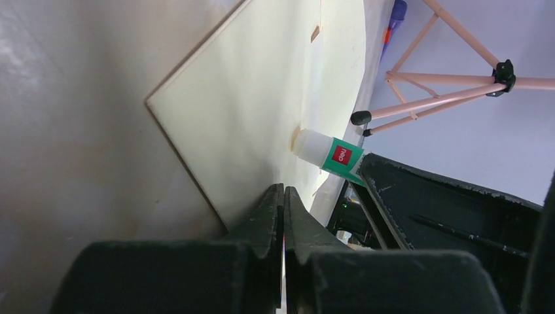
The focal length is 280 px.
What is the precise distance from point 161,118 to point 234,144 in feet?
0.12

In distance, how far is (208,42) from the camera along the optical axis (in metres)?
0.07

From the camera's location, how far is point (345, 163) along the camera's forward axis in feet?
0.50

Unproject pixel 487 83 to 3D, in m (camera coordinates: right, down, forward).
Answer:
(0.364, -0.131, 0.497)

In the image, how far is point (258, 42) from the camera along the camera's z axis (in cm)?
9.3

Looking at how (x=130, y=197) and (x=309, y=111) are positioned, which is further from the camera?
(x=309, y=111)

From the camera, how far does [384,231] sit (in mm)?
157

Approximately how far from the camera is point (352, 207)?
22.87 inches

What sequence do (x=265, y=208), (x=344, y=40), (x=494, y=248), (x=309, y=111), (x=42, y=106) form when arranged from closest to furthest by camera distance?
(x=42, y=106), (x=265, y=208), (x=494, y=248), (x=309, y=111), (x=344, y=40)

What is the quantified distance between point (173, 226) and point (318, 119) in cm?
14.1

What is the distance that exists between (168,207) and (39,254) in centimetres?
3.0

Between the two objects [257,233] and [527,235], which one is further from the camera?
[527,235]

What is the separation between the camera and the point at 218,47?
0.244 ft

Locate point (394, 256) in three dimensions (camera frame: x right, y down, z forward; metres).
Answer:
(0.013, 0.012, 0.033)

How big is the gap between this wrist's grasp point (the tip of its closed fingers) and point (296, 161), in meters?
0.04

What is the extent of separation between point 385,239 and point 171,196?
12.3 cm

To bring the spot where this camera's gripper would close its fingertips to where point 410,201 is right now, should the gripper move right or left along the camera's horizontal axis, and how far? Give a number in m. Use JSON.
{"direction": "right", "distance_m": 0.064}

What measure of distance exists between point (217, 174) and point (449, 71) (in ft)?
2.34

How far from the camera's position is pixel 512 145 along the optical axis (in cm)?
68.8

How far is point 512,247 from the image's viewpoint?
5.02 inches

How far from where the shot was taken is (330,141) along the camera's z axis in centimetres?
15.6

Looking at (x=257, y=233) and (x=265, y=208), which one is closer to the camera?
(x=257, y=233)

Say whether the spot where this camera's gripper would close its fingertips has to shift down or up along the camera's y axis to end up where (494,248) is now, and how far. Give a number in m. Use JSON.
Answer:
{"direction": "down", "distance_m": 0.024}

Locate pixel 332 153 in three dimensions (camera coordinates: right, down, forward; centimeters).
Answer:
(2.7, -0.2, 15.4)

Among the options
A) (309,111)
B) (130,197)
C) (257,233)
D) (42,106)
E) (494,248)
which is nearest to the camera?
(42,106)

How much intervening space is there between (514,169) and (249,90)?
2.846 feet

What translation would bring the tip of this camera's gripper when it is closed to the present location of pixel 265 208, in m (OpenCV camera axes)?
(-0.006, 0.000, -0.042)
